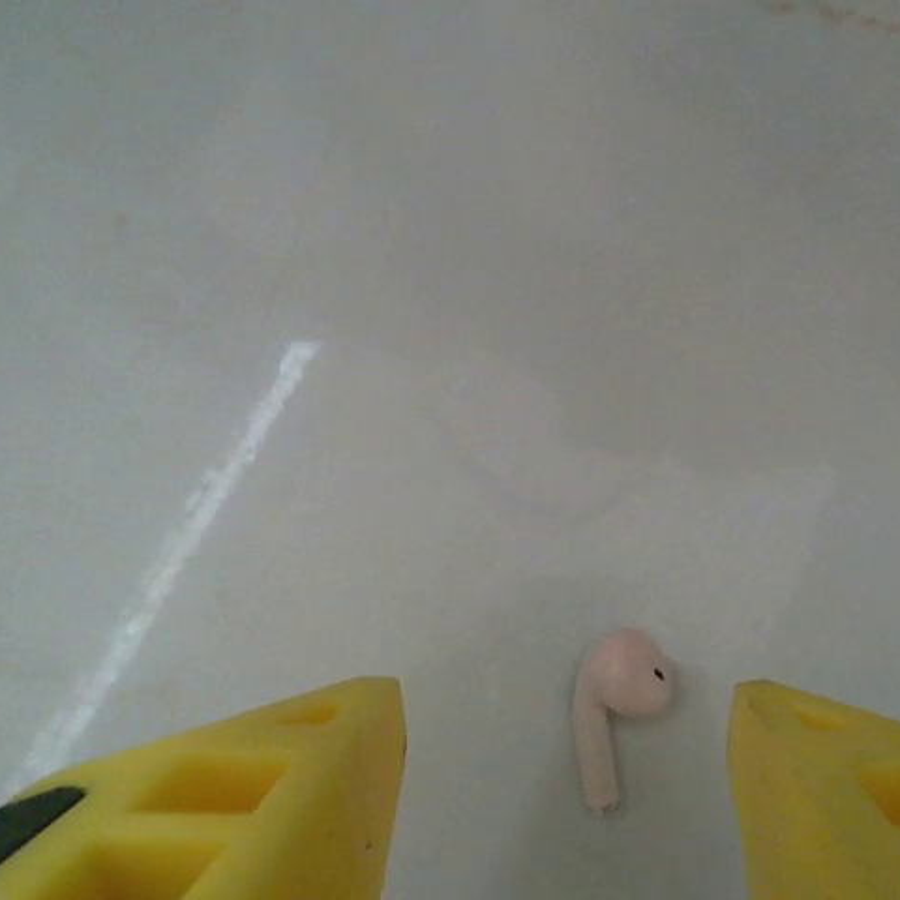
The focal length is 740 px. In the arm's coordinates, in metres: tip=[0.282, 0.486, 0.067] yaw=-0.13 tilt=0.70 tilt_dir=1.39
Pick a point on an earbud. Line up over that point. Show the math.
Earbud: pixel (625, 679)
Going straight down, the gripper lands at: (553, 683)
Offset right in the picture ≈ 0.014 m
Offset up in the picture ≈ 0.001 m
Picture right, in the arm's axes = (cos(yaw), sin(yaw)) = (cos(-0.13), sin(-0.13)) = (0.992, -0.130)
Picture up, in the arm's axes = (-sin(yaw), cos(yaw)) = (0.130, 0.992)
Move = offset right × picture right + offset up × picture up = 0.014 × (0.992, -0.130) + 0.001 × (0.130, 0.992) = (0.014, -0.001) m
New position = tip + move = (0.282, 0.486) + (0.014, -0.001) = (0.296, 0.485) m
Distance to move = √(0.014² + (-0.001)²) = 0.014 m
Lined up before the move (within 0.02 m)? 0.014 < 0.02, so yes
